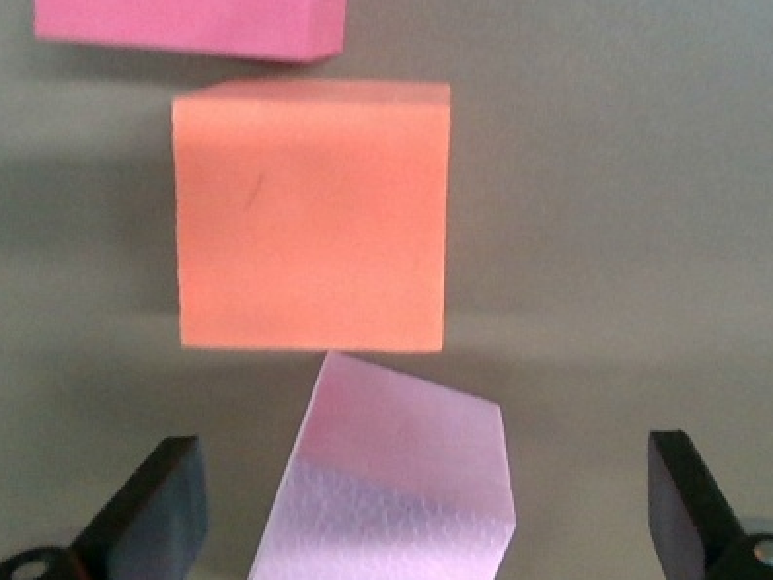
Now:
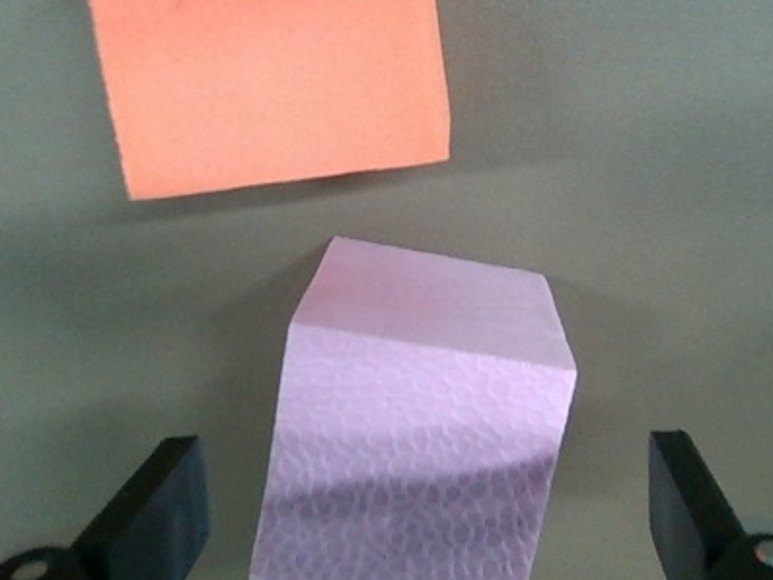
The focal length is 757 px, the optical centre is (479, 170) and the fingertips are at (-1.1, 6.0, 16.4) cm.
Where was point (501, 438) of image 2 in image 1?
[447, 568]
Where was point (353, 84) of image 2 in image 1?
[375, 285]
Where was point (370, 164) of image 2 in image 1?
[379, 346]
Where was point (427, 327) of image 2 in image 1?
[400, 468]
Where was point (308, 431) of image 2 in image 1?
[292, 541]
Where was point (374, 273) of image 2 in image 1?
[361, 400]
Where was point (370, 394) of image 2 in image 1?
[348, 521]
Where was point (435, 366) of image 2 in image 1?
[403, 506]
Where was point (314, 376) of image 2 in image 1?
[304, 500]
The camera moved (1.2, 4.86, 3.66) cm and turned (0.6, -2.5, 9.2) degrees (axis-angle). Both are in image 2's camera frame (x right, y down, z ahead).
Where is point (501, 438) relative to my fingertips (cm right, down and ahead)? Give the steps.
Same point in image 1: (447, 568)
Lens distortion: small
Corrected for the turn = (447, 568) rotated by (-0.6, 2.5, -9.2) degrees = (545, 576)
Disparity in y = 576 − 438 = 138 px
Pixels from centre = 576 − 170 = 406 px
Depth = (focal length × move down − pixels from centre × move ahead) ÷ disparity = (757 × 4.86 − 406 × 3.66) ÷ 138 = (3679.02 − 1485.96) ÷ 138 = 2193.06 ÷ 138 = 15.9 cm
Right of the camera = (x − centre x) × depth ÷ focal length = (501 − 479) × 15.9 ÷ 757 = 0.5 cm
Down from the camera = (y − centre y) × depth ÷ focal length = (438 − 170) × 15.9 ÷ 757 = 5.6 cm
From the fingertips = (right, down, depth) − fingertips = (0.5, 5.6, 15.9) − (-1.1, 6.0, 16.4) = (1.6, -0.4, -0.5) cm
Between the fingers? yes
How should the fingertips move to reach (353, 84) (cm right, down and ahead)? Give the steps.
Same point in image 1: (375, 285)
Lens distortion: small
Corrected for the turn = (375, 285) rotated by (-0.6, 2.5, -9.2) degrees = (428, 305)
Disparity in y = 305 − 84 = 221 px
Pixels from centre = 305 − 170 = 135 px
Depth = (focal length × move down − pixels from centre × move ahead) ÷ disparity = (757 × 4.86 − 135 × 3.66) ÷ 221 = (3679.02 − 494.1) ÷ 221 = 3184.92 ÷ 221 = 14.4 cm
Right of the camera = (x − centre x) × depth ÷ focal length = (353 − 479) × 14.4 ÷ 757 = -2.4 cm
Down from the camera = (y − centre y) × depth ÷ focal length = (84 − 170) × 14.4 ÷ 757 = -1.6 cm
From the fingertips = (right, down, depth) − fingertips = (-2.4, -1.6, 14.4) − (-1.1, 6.0, 16.4) = (-1.3, -7.6, -2.0) cm
Between the fingers? no
